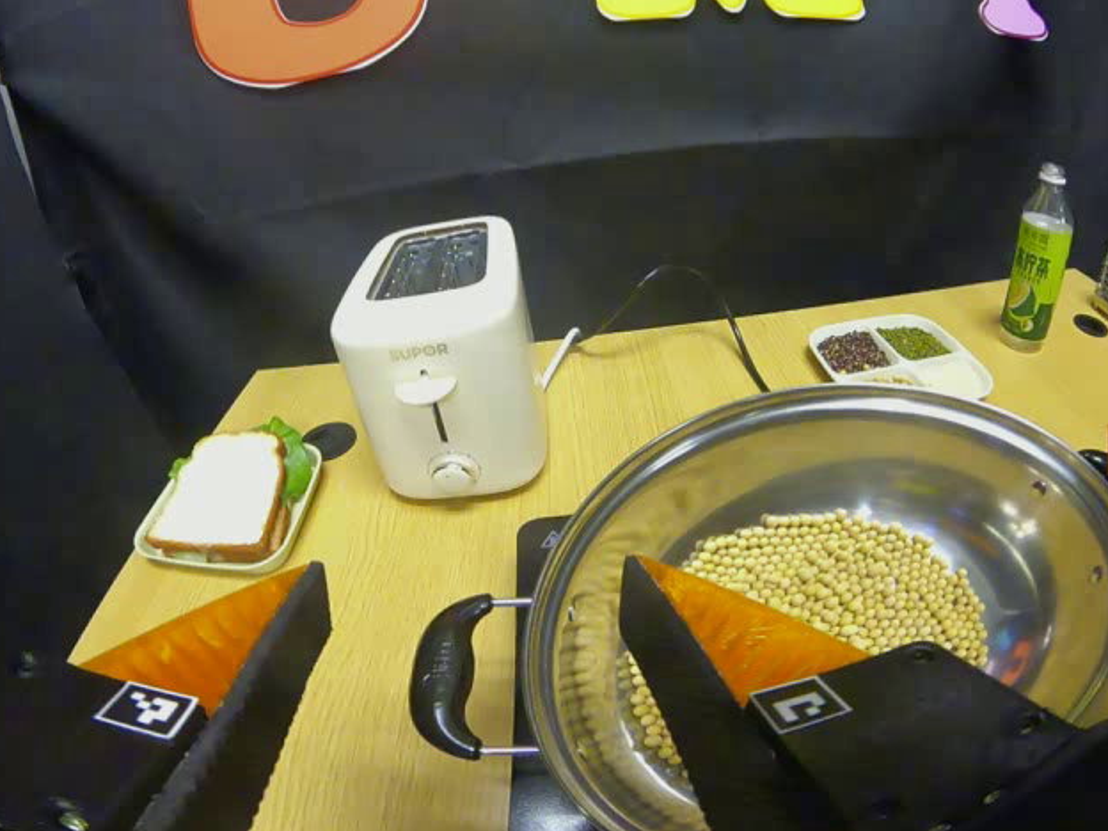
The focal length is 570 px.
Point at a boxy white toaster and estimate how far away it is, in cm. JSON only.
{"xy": [439, 370], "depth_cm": 32.5}
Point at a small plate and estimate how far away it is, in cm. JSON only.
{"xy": [249, 569], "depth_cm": 32.1}
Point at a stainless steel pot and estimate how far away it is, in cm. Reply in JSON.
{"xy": [846, 609], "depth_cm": 19.0}
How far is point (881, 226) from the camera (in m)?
0.565
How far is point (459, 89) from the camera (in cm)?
52.1
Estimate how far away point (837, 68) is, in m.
0.481
